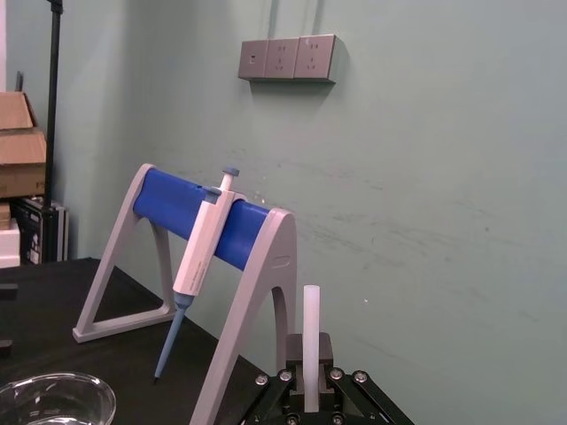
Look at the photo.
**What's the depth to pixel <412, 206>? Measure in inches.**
25.8 in

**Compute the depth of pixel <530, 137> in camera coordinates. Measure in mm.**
540 mm

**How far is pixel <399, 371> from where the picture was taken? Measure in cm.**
68.7 cm

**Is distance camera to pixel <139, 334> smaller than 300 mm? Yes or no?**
no

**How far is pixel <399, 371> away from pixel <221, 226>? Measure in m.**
0.516 m

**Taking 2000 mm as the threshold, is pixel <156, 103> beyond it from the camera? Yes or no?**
no

